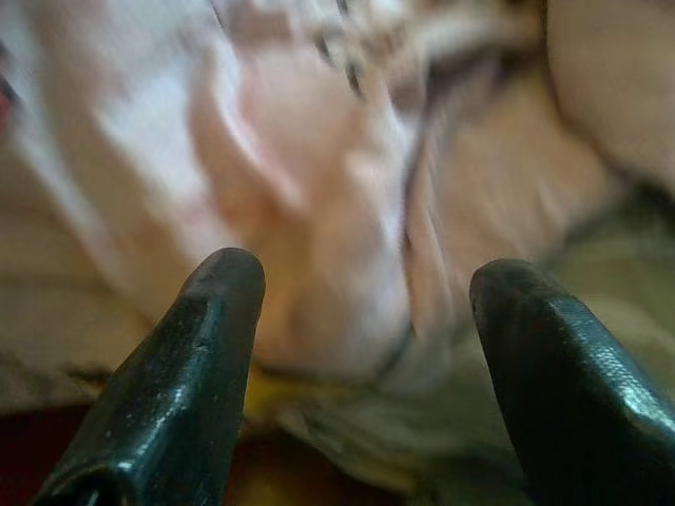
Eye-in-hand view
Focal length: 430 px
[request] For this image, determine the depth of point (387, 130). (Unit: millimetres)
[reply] 137 millimetres
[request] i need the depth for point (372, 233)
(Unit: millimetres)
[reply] 133 millimetres
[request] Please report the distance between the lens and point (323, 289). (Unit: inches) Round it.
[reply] 5 inches
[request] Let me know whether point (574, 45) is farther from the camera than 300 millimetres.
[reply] no
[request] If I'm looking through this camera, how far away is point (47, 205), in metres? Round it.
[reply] 0.16 metres
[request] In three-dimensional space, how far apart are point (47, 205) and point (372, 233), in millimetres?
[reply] 121 millimetres
